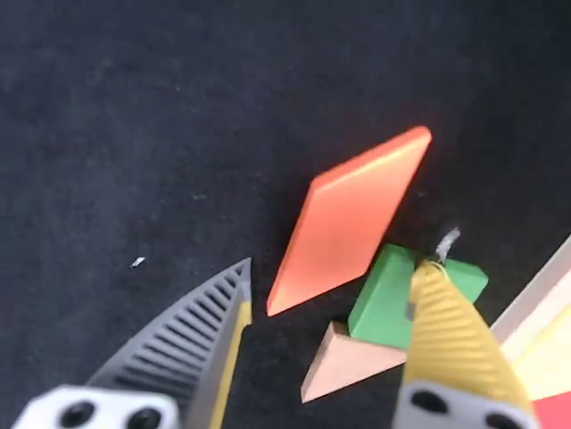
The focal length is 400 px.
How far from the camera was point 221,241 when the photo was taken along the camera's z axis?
0.423 feet

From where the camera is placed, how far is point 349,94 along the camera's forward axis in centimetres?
11.1

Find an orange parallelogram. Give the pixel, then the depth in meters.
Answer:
[352, 219], 0.119 meters

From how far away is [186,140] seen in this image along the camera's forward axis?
115mm

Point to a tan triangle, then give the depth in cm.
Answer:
(352,362), 14.3 cm

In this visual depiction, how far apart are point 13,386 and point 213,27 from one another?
15.0 centimetres

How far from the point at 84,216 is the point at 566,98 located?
0.143 metres

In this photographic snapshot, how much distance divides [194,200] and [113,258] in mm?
34

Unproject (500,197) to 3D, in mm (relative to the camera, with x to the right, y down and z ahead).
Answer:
(68, -3, 124)

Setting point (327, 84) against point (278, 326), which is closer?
point (327, 84)

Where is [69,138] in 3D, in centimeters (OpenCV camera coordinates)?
(-5.8, -2.0, 11.4)

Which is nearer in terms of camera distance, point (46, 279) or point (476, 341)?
point (476, 341)

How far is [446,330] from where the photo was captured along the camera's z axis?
0.095m

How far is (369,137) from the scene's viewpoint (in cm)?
11.5

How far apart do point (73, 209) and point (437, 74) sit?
0.111 metres

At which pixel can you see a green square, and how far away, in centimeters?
(382, 302), 13.1 centimeters

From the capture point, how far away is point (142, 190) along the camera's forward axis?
121 millimetres

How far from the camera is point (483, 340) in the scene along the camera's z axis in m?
0.092

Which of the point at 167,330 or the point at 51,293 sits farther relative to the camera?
the point at 51,293

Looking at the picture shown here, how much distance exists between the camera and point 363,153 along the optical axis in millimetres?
117
